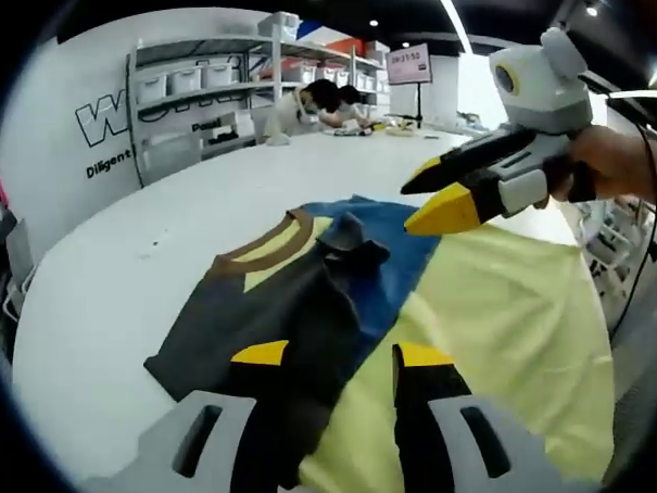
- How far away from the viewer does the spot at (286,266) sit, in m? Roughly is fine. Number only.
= 0.22
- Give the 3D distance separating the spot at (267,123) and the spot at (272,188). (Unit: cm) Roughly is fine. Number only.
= 122
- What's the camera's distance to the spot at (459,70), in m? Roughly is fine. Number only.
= 3.31
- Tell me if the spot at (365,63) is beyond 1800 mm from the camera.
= yes
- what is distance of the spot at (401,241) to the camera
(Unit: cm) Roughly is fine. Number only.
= 24
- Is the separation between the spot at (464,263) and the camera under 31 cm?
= yes
